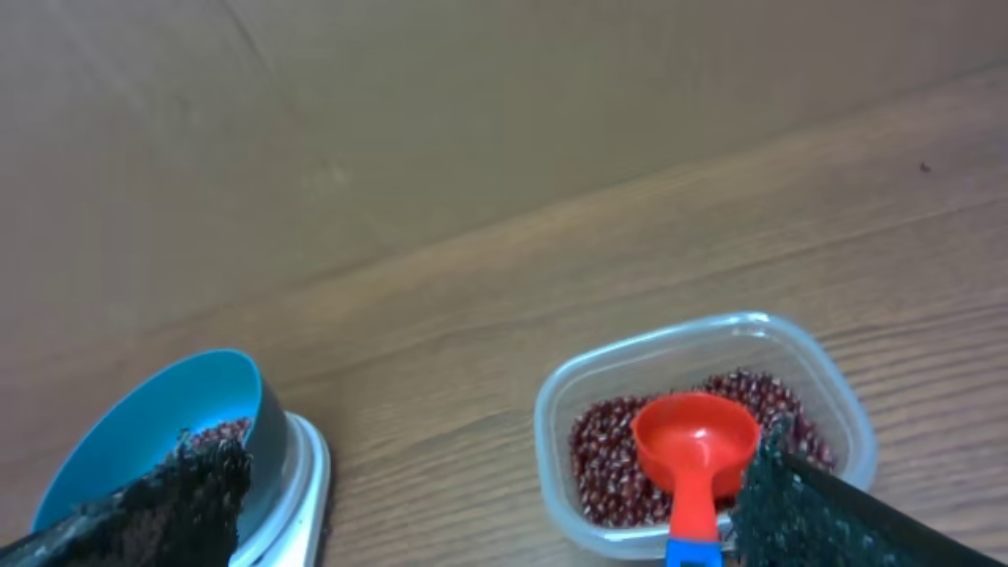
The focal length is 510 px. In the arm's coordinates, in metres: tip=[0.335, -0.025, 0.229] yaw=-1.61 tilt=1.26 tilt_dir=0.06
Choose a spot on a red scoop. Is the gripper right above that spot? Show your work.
Red scoop: pixel (693, 438)
Going straight down, the gripper lands: below the picture
Error right in the picture: about 0.049 m
Error up in the picture: about 0.110 m
Picture right, in the arm's axes = (cos(yaw), sin(yaw)) = (cos(-1.61), sin(-1.61)) = (-0.039, -0.999)
Picture up, in the arm's axes = (-sin(yaw), cos(yaw)) = (0.999, -0.039)
Move = error right * picture right + error up * picture up = 0.049 * (-0.039, -0.999) + 0.110 * (0.999, -0.039) = (0.108, -0.053) m
Target = tip + move = (0.335, -0.025) + (0.108, -0.053) = (0.443, -0.078) m
Length of the move = sqrt(0.108^2 + (-0.053)^2) = 0.120 m
Lined up (within 0.02 m)? 0.120 >= 0.02, so no
